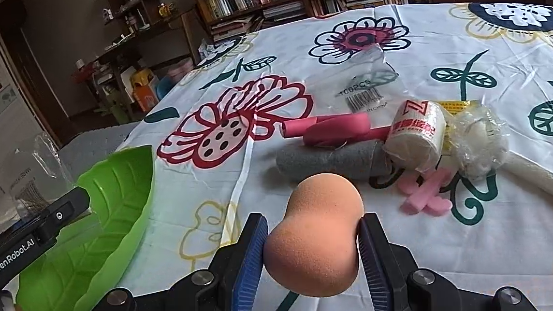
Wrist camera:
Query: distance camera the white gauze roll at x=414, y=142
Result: 18.3 cm
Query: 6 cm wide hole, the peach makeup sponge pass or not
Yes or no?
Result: Yes
